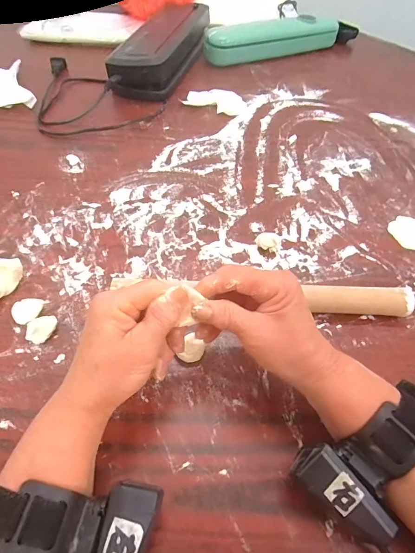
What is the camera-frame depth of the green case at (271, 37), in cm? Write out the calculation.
Edges: (203, 50), (356, 27)
Actual size across the view ≈ 32.6 cm
Size in the image = √((356 - 203)² + (50 - 27)²) = 155 px
Focal length ≈ 350 px
Distance = focal length · actual size / size in the image = 350 · 32.6 / 155 = 73.6 cm
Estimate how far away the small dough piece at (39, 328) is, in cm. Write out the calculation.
Edges: (26, 329), (56, 329)
Actual size across the view ≈ 2.8 cm
Size in the image = 56 - 26 = 30 px
Distance = focal length · actual size / size in the image = 350 · 2.8 / 30 = 32.7 cm
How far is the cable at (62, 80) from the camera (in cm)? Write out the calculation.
Edges: (49, 61), (165, 107)
Actual size across the view ≈ 20.1 cm
Size in the image = √((165 - 49)² + (107 - 61)²) = 125 px
Distance = focal length · actual size / size in the image = 350 · 20.1 / 125 = 56.3 cm
